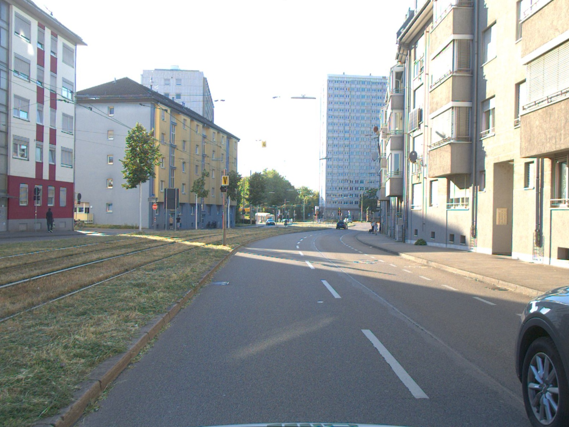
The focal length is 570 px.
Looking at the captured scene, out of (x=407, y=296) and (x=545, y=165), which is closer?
(x=407, y=296)

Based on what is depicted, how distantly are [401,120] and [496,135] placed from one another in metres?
18.0

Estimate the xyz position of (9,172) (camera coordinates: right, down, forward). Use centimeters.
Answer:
(-1926, -276, 4015)

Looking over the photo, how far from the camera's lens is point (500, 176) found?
2205 cm

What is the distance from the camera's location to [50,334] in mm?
6783

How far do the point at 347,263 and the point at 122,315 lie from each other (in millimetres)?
11117

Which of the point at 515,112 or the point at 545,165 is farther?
the point at 515,112

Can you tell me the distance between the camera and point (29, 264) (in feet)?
51.7

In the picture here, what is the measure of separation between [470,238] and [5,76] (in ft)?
109

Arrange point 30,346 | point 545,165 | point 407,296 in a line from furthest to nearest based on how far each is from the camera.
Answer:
1. point 545,165
2. point 407,296
3. point 30,346

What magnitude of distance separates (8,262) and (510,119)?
17.0m

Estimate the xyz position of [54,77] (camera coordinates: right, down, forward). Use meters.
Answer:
(-18.68, -10.51, 46.41)

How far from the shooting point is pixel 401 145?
39668 millimetres

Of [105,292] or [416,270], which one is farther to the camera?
[416,270]

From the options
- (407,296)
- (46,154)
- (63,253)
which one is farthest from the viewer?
(46,154)

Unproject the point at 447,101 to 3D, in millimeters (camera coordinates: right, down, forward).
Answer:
(7135, -4662, 25127)

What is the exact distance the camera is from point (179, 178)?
7657cm

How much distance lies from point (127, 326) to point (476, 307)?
5879 millimetres

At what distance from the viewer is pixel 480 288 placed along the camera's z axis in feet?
41.0

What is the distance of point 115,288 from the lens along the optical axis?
10982 millimetres

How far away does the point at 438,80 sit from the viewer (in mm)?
26780

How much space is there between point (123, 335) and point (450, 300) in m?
6.36

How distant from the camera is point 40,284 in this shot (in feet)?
37.2
